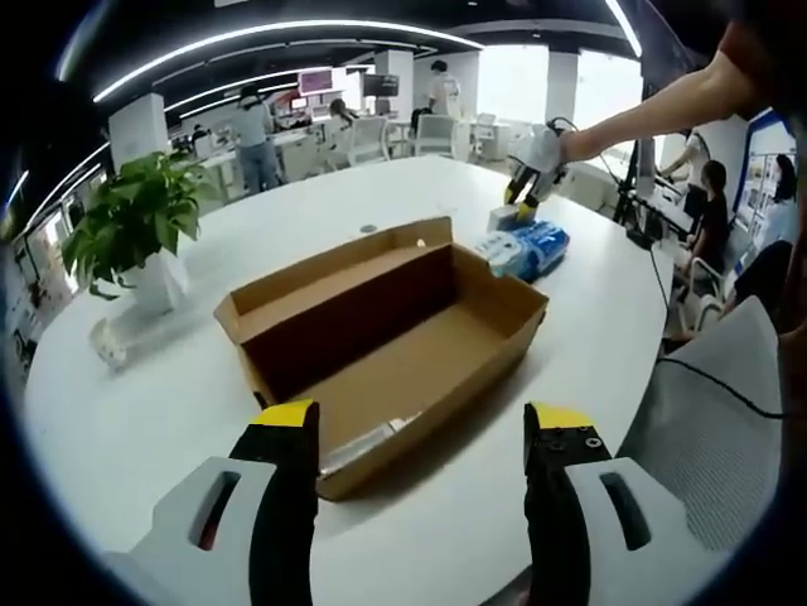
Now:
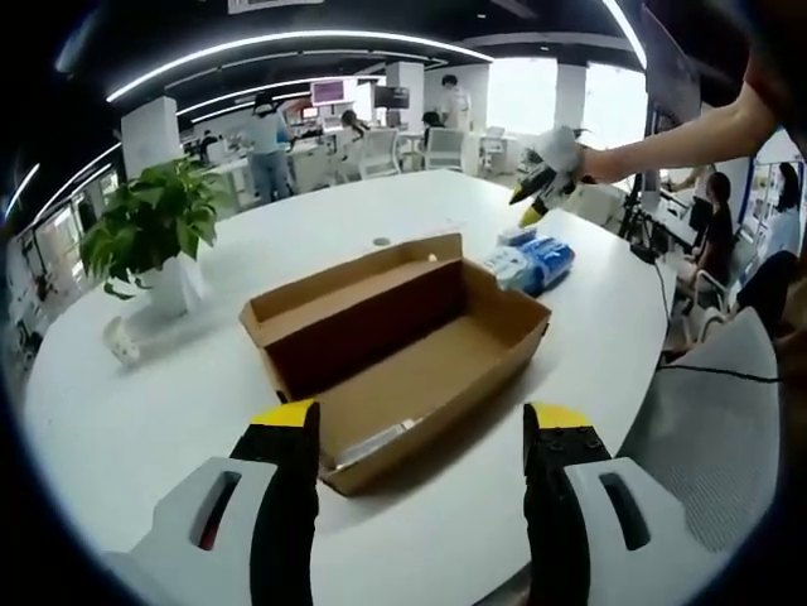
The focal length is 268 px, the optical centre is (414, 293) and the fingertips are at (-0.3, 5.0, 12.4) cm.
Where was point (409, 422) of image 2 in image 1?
[398, 421]
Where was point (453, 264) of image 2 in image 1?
[442, 249]
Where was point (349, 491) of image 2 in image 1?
[336, 496]
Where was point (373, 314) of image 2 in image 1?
[359, 305]
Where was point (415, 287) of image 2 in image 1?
[403, 274]
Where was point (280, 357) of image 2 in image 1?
[258, 355]
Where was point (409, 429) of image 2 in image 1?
[398, 431]
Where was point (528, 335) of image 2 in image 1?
[525, 324]
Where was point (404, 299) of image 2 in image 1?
[391, 287]
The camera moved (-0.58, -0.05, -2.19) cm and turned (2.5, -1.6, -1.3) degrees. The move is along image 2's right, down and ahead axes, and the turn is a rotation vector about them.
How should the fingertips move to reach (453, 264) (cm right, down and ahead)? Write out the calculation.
Same point in image 1: (442, 249)
Lens distortion: small
Without the rotation = (442, 249) rotated by (-2.5, 1.6, 1.3) degrees = (450, 262)
Shift in x = 450 - 453 = -3 px, too small to triangulate
Estimated depth ~ 36.9 cm
Right of the camera = (x - centre x) * depth / focal length = (453 - 414) * 36.9 / 268 = 5.4 cm
Down from the camera = (y - centre y) * depth / focal length = (264 - 293) * 36.9 / 268 = -4.0 cm
From the fingertips = (right, down, depth) - fingertips = (5.4, -4.0, 36.9) - (-0.3, 5.0, 12.4) = (5.7, -9.0, 24.5) cm
Between the fingers? no
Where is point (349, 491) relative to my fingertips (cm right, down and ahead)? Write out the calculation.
Same point in image 1: (336, 496)
Lens distortion: too large to triangulate
Estimated depth ~ 19.9 cm
Right of the camera ~ -6.2 cm
Down from the camera ~ 18.9 cm
From the fingertips = (right, down, depth) - fingertips = (-6.2, 18.9, 19.9) - (-0.3, 5.0, 12.4) = (-5.9, 13.9, 7.5) cm
Between the fingers? no
